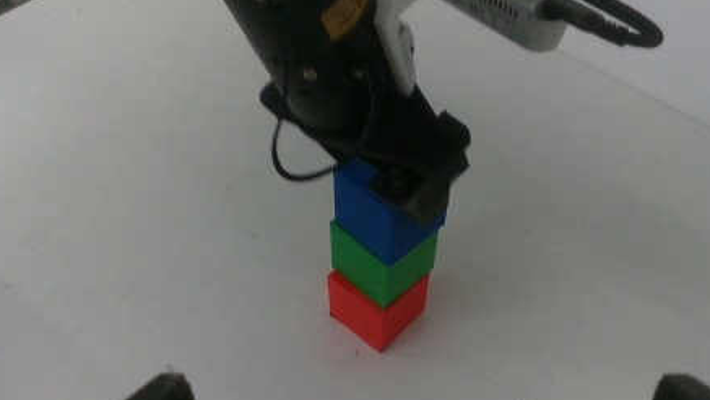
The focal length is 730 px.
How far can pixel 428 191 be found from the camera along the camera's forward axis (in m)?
0.362

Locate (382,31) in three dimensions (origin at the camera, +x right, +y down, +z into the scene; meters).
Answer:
(0.011, -0.067, 0.298)

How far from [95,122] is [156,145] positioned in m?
0.062

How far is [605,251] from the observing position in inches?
22.78

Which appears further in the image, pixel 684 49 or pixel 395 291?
pixel 684 49

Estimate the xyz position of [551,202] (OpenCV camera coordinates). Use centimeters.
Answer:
(16.4, 0.2, 61.0)

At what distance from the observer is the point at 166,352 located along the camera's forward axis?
0.507m

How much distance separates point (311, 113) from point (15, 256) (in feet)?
1.094

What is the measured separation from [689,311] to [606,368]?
0.089 meters

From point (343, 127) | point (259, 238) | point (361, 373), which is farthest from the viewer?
point (259, 238)

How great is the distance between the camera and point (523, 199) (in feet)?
2.007

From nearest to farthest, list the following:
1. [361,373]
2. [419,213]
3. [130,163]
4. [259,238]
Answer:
[419,213]
[361,373]
[259,238]
[130,163]

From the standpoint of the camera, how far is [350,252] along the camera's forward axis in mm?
461

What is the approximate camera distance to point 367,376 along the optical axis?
49.9 cm

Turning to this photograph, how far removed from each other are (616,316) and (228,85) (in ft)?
1.294

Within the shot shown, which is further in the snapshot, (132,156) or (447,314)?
(132,156)

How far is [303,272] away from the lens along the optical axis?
0.554 m

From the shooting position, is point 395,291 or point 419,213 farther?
point 395,291

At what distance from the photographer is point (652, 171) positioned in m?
0.638

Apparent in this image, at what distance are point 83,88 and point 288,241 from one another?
25.6 cm

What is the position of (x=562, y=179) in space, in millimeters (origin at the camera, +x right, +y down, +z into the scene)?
(178, -17, 628)

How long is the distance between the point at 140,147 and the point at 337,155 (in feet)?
1.010

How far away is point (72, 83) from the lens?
2.231 feet
